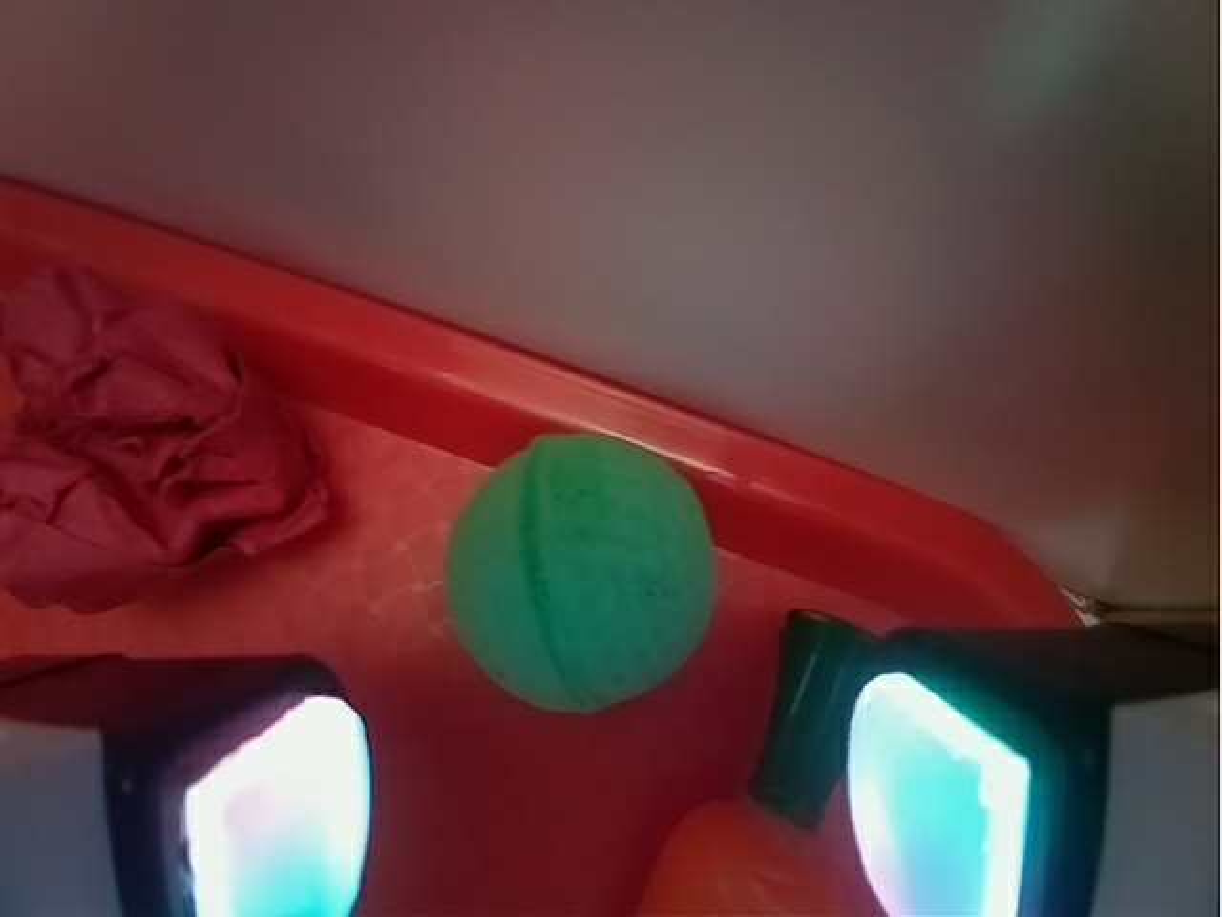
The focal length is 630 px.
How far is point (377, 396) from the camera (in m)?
0.118
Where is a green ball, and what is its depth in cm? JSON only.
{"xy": [583, 572], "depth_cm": 8.3}
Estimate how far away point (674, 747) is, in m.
0.116
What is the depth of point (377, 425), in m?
0.123
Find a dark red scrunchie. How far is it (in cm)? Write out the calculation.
Position in the image: (134, 449)
Edges: (165, 302), (165, 585)
Size in the image = 585 - 302 = 283 px
Actual size ~ 4.3 cm
Depth = focal length * actual size / size in the image = 630 * 4.3 / 283 = 9.6 cm
